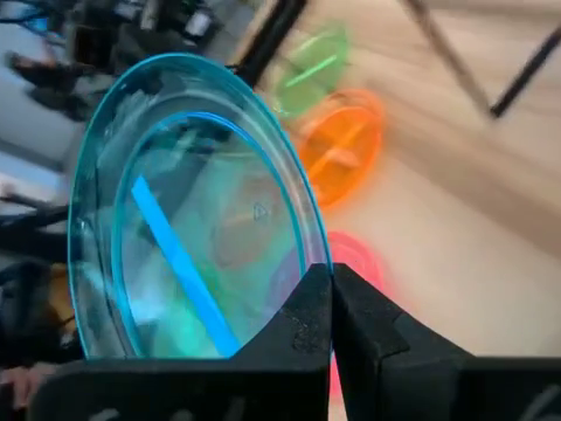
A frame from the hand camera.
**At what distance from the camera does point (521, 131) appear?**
around 285 millimetres

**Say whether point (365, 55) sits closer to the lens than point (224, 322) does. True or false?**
false

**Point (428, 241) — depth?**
around 311 millimetres

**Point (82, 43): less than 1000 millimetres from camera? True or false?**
true

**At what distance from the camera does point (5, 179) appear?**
around 4414 millimetres

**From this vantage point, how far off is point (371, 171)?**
around 389 millimetres

